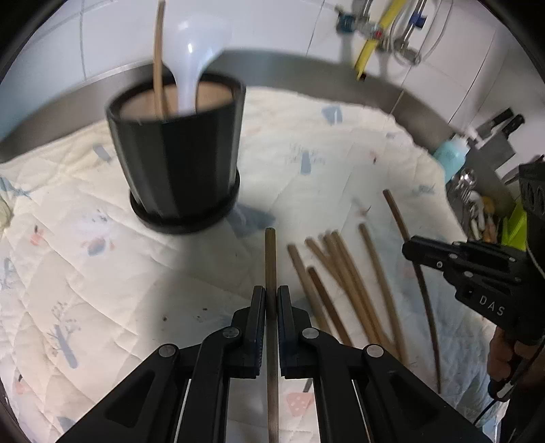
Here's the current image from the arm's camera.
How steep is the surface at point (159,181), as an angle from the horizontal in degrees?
90°

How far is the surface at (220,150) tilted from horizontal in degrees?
89°

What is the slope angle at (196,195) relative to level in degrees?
89°

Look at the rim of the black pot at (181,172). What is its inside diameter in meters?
0.09 m

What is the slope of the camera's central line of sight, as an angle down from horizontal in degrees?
54°

